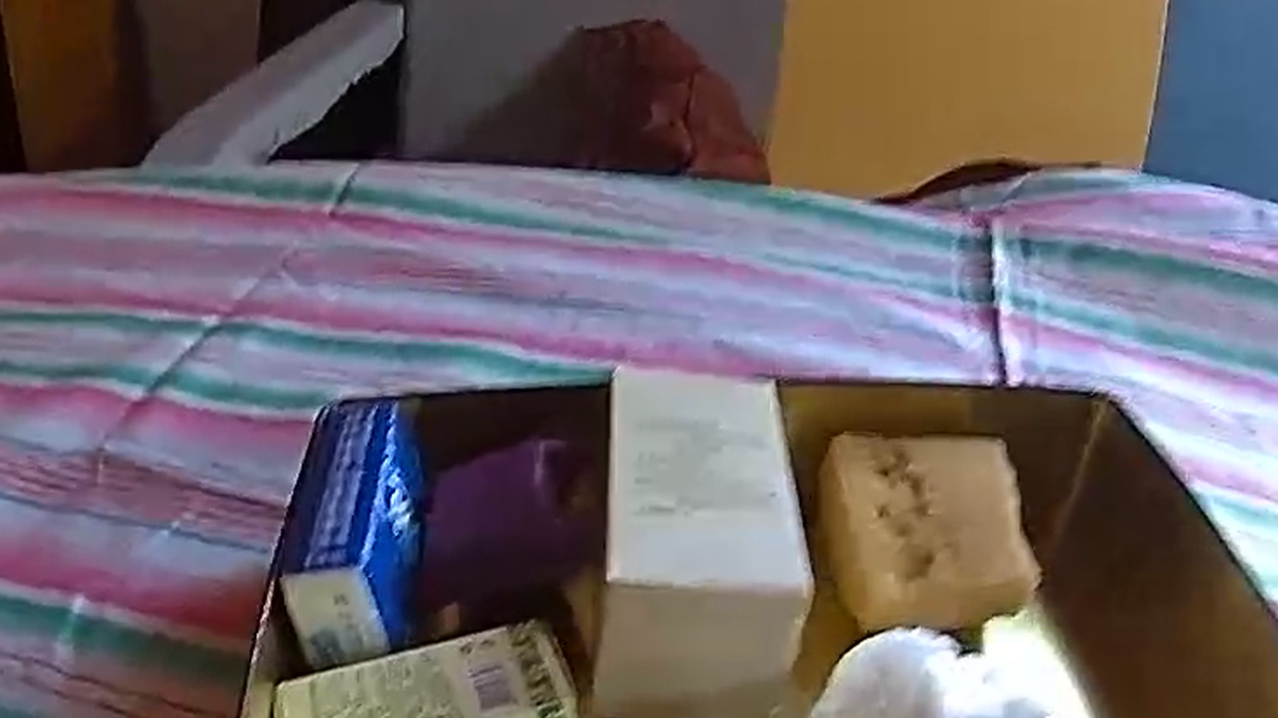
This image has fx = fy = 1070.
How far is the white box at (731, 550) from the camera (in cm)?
26.9
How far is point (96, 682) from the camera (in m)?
0.310
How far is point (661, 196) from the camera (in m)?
0.554
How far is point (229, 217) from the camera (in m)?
0.559
